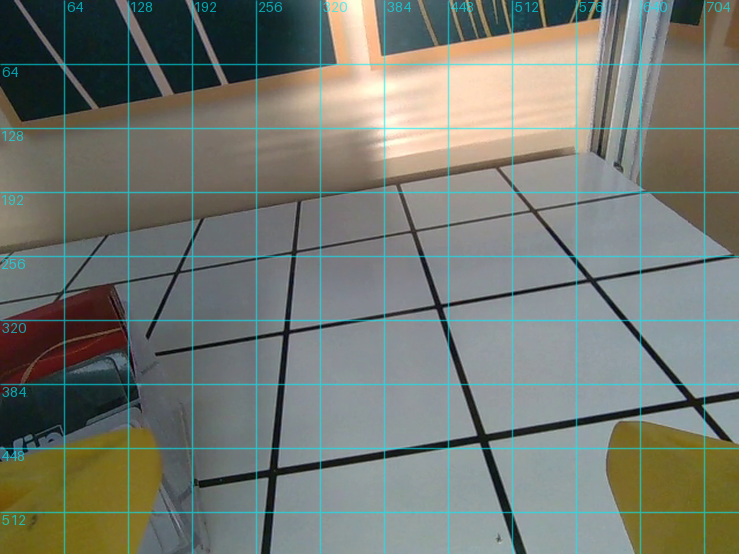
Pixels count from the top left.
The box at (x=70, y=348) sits 7 inches from the gripper's fingertips.
